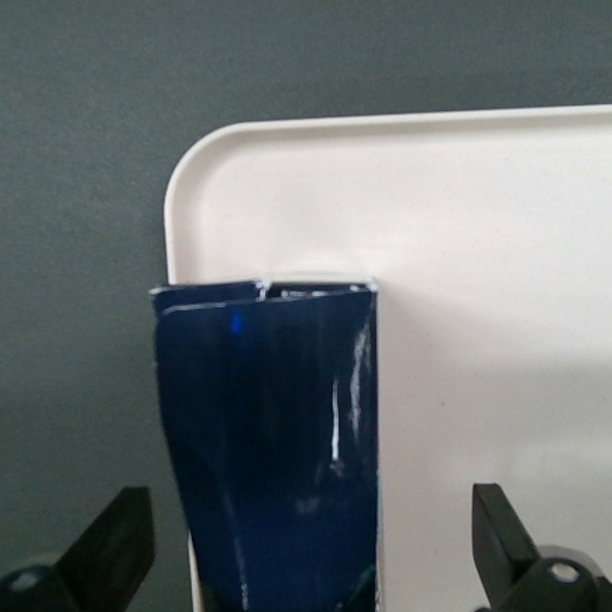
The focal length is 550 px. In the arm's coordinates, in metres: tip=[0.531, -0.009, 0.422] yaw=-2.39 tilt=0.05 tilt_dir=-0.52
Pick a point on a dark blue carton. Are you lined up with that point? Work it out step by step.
Dark blue carton: at (267, 430)
Spot straight below the gripper: (307, 485)
Error right in the picture ≈ -0.011 m
Error up in the picture ≈ 0.019 m
Picture right, in the arm's axes = (cos(yaw), sin(yaw)) = (cos(-2.39), sin(-2.39)) = (-0.731, -0.683)
Picture up, in the arm's axes = (-sin(yaw), cos(yaw)) = (0.683, -0.731)
Move = error right × picture right + error up × picture up = -0.011 × (-0.731, -0.683) + 0.019 × (0.683, -0.731) = (0.021, -0.006) m
Goal = tip + move = (0.531, -0.009) + (0.021, -0.006) = (0.552, -0.015) m
Length of the move = √(0.021² + (-0.006)²) = 0.022 m
Lined up (within 0.02 m)? 0.022 ≥ 0.02, so no
